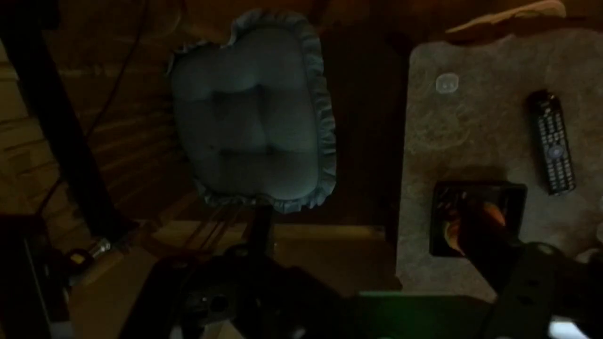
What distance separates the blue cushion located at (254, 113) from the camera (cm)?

Around 85.4 cm.

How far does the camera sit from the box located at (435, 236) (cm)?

Around 74.9 cm.

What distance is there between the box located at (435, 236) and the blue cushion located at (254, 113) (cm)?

Around 50.6 cm.

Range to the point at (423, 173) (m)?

Around 0.724 m.

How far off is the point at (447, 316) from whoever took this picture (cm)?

Around 8.8 cm.

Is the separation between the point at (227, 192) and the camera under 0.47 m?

No.

